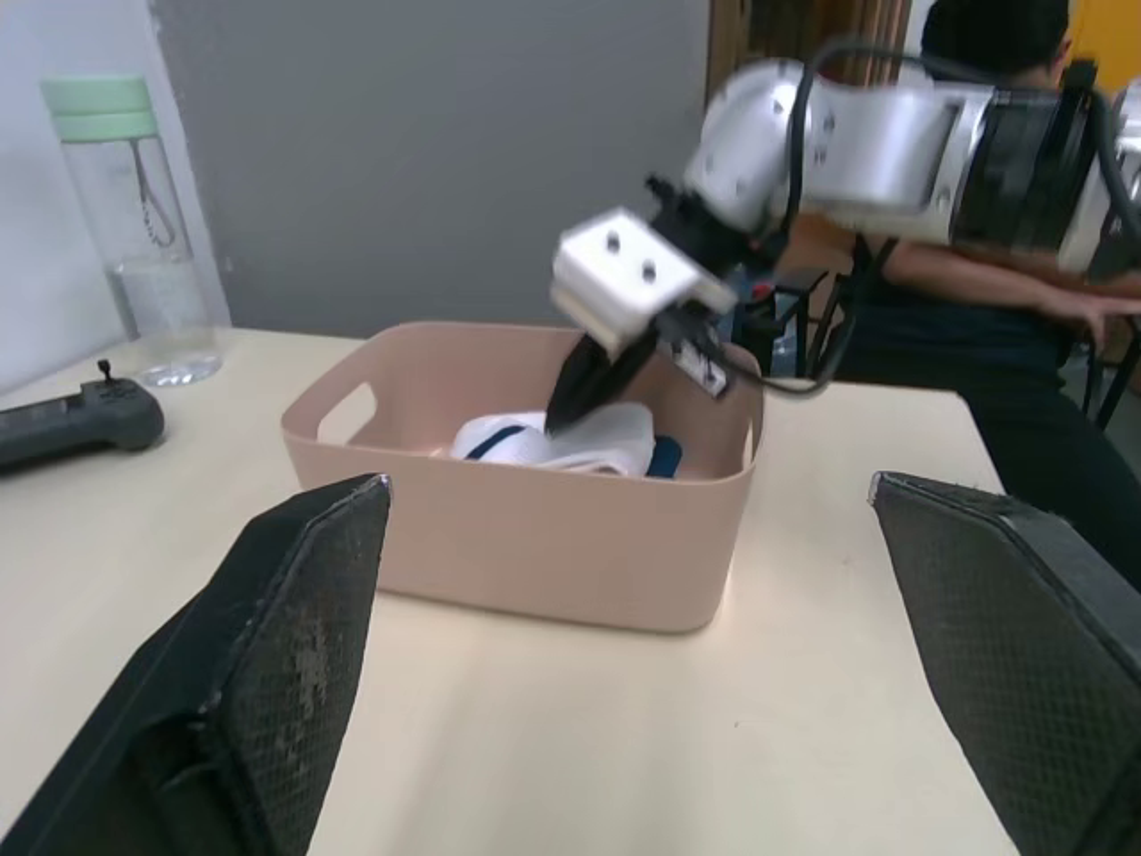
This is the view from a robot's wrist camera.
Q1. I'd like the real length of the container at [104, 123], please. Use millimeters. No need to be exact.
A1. approximately 262 mm

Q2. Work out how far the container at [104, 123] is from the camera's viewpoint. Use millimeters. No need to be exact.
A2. approximately 571 mm

